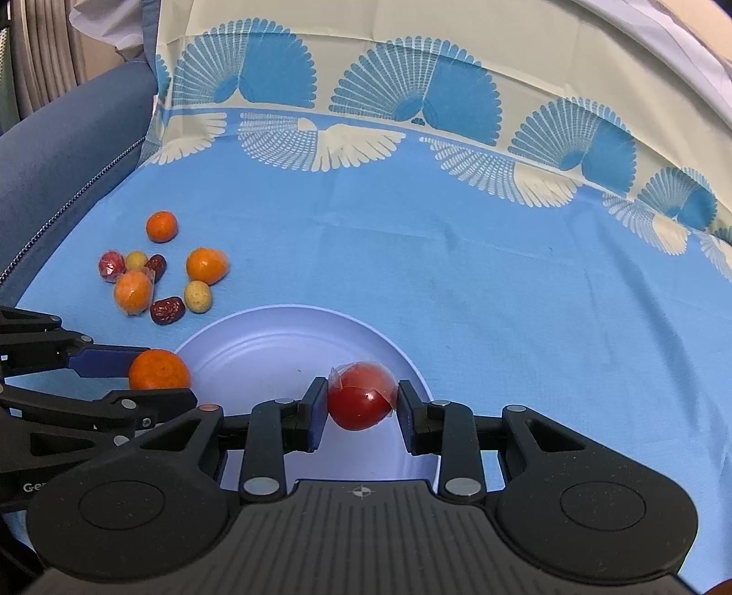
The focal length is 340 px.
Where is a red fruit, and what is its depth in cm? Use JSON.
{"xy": [362, 391], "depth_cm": 12.9}
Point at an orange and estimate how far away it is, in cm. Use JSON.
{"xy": [156, 368], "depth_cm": 15.6}
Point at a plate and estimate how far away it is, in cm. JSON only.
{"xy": [255, 356], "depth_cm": 25.0}
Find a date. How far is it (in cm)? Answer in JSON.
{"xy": [169, 311], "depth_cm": 26.1}
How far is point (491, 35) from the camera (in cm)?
37.5
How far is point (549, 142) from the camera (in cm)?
47.2
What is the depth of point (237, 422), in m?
0.09
